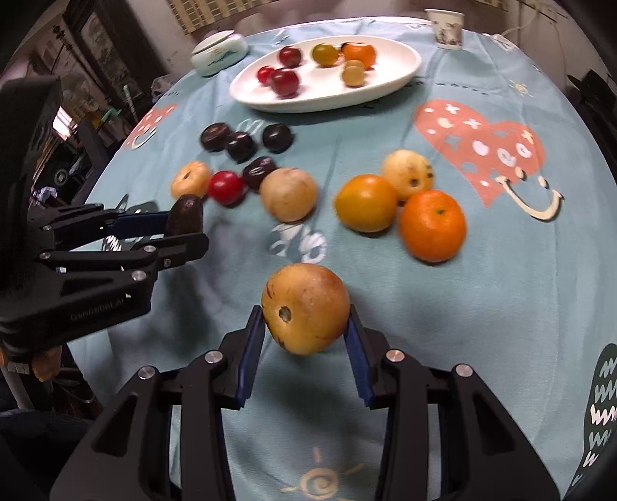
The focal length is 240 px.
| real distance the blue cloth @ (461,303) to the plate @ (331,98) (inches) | 7.8 |
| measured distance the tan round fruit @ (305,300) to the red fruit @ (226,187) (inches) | 5.3 |
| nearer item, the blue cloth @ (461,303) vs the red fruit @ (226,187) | blue cloth |
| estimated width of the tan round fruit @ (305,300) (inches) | 1.6 |
